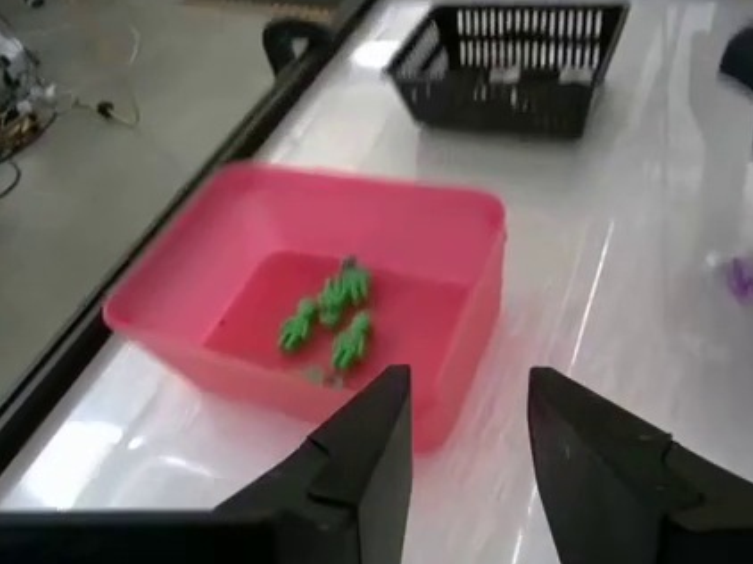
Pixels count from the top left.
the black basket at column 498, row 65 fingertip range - 17 inches
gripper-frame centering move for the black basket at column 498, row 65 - right by 2 inches; up by 3 inches
